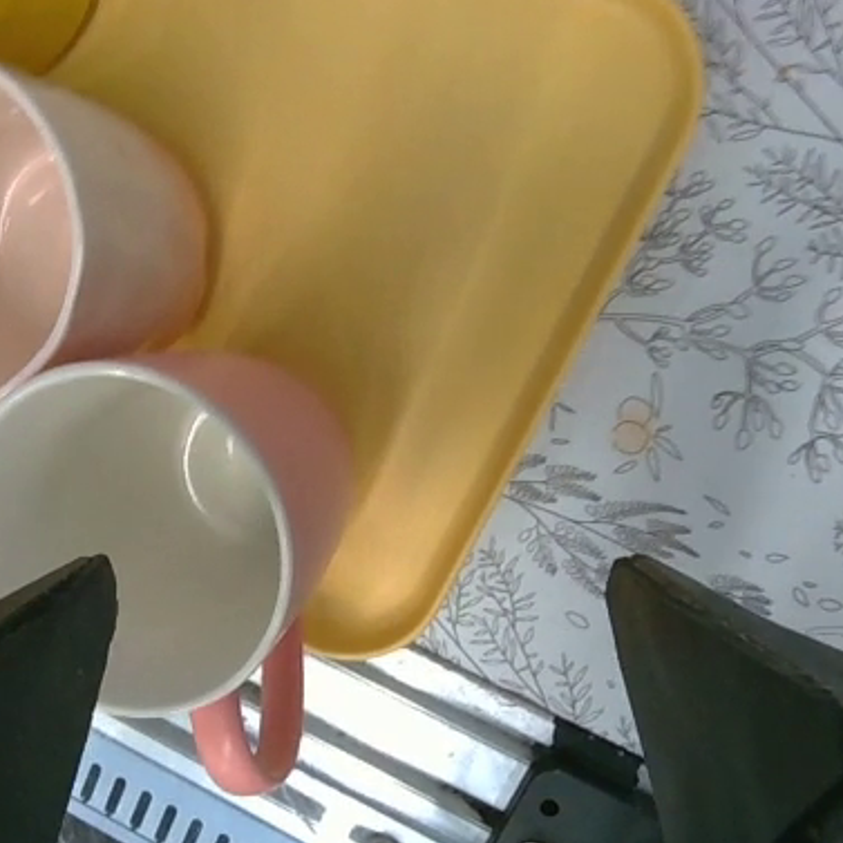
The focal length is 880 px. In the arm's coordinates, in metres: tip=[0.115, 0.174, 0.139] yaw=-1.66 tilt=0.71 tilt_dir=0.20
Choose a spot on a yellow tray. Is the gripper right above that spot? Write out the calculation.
Yellow tray: pixel (430, 119)
Where the gripper would land: (467, 445)
Gap right in the image ≈ -0.013 m
Gap up in the image ≈ 0.096 m
Image right, in the arm's axes = (cos(yaw), sin(yaw)) = (cos(-1.66), sin(-1.66)) = (-0.089, -0.996)
Image up, in the arm's axes = (-sin(yaw), cos(yaw)) = (0.996, -0.089)
Move = gap right × image right + gap up × image up = -0.013 × (-0.089, -0.996) + 0.096 × (0.996, -0.089) = (0.097, 0.004) m
Target = tip + move = (0.115, 0.174) + (0.097, 0.004) = (0.212, 0.178) m
Length of the move = √(0.097² + 0.004²) = 0.097 m
Lined up (within 0.02 m)? 0.097 ≥ 0.02, so no
